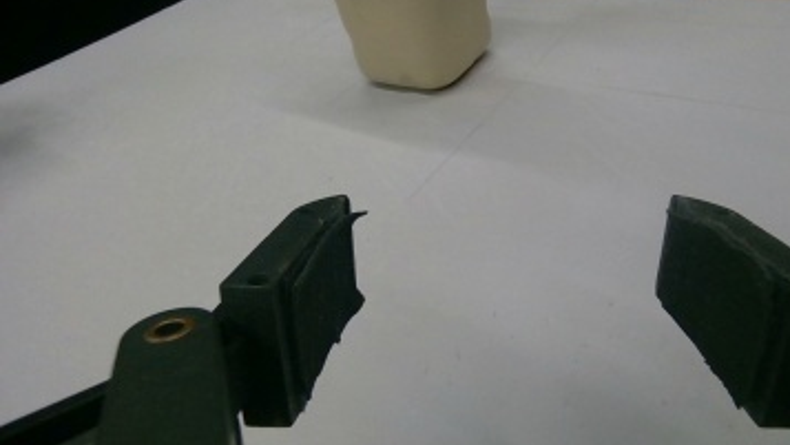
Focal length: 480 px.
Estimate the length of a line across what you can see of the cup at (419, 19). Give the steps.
Physical size ≈ 9.9 cm
Edge pixels: (341, 19), (490, 19)
Apparent size = 490 − 341 = 149 px
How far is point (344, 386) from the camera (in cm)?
18.2
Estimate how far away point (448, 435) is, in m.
0.163
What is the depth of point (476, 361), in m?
0.181
